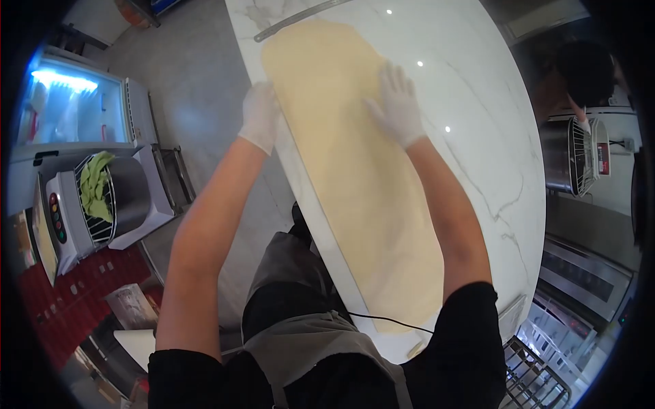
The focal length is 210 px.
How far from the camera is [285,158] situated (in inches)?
17.15

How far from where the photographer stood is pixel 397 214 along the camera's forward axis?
0.473 m

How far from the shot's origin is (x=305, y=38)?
376mm

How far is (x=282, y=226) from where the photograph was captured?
149.7 centimetres

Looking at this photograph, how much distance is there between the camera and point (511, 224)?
54.1 centimetres

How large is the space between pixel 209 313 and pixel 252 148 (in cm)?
25.3

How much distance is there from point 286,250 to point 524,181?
923 mm

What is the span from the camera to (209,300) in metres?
0.235

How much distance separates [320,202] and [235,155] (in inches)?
9.14

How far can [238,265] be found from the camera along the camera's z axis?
1462 mm

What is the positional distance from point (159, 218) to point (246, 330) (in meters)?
0.800

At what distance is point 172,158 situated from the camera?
43.27 inches

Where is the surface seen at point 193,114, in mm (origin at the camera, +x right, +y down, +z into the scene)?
(-957, -604, 1166)

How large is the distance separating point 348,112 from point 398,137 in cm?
12.5

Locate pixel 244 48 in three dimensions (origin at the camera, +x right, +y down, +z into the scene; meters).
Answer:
(-0.204, -0.370, 0.381)

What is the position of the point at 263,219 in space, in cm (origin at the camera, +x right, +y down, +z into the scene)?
(-45.8, 13.5, 142.1)

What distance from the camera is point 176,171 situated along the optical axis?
1.133 metres
